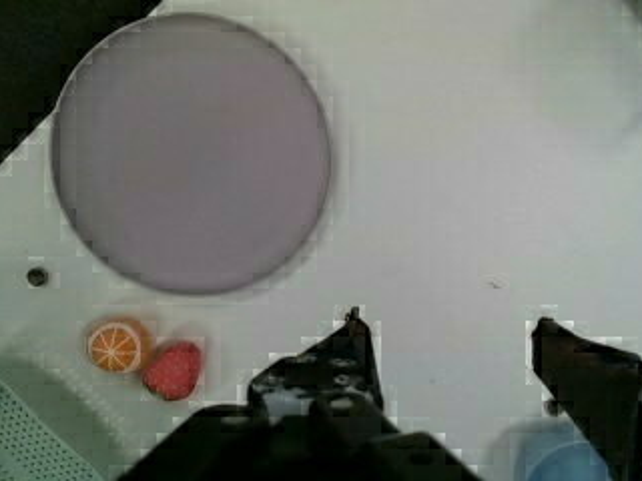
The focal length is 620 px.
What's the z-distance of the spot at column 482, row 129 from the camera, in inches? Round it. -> Estimated at 21 inches.
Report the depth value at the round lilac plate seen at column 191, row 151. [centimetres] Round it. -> That's 51 centimetres.
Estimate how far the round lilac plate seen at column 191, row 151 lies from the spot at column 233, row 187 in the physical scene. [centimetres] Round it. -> Approximately 4 centimetres.
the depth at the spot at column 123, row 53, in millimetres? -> About 501 millimetres.
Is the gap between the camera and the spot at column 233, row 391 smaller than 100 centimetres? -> Yes.
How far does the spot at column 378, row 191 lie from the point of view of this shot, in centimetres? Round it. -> Somewhere near 53 centimetres.
